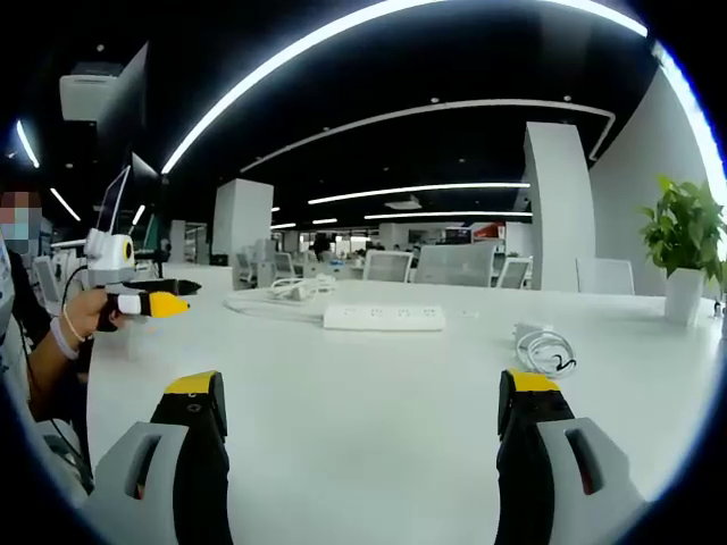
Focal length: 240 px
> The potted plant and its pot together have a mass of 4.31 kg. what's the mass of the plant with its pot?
4.31 kg
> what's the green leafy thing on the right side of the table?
a potted plant
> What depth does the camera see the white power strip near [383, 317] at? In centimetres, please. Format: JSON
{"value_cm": 39.6}
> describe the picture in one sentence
A wide-angle gripper view over a white table in an open-plan office, with a few white electrical items and a potted plant on it and someone at the left holding a yellow-tipped device.
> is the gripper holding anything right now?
No, the jaws at the bottom are open with nothing between them.
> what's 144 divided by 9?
144 divided by 9 is 16.
